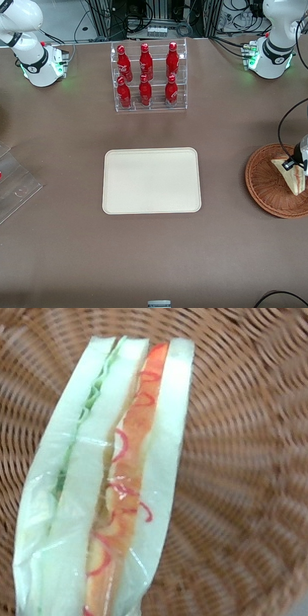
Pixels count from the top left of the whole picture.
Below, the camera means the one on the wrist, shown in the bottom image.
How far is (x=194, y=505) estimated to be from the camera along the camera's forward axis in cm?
28.6

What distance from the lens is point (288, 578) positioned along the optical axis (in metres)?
0.254

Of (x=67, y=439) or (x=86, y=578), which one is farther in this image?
(x=67, y=439)

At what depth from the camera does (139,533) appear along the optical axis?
134mm

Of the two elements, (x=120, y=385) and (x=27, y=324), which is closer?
(x=120, y=385)

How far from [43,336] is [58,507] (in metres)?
0.169

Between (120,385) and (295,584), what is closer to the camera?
(120,385)

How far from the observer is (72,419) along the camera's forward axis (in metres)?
0.161

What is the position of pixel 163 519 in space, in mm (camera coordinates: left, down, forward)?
(-3, 20, 139)

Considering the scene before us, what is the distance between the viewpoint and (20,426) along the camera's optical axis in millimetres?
274

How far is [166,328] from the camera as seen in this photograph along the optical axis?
10.28 inches

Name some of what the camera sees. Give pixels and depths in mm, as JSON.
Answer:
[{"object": "basket", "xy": [262, 439], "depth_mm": 275}, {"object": "sandwich", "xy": [105, 499], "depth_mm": 136}]

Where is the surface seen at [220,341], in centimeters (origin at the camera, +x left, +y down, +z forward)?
(-4.2, -7.8, 26.2)

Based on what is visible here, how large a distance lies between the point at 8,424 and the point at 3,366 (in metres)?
0.040

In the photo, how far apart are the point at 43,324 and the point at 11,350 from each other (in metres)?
0.028

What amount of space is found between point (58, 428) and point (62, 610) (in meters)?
0.074

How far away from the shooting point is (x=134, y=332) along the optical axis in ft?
0.865

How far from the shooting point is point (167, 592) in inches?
11.48
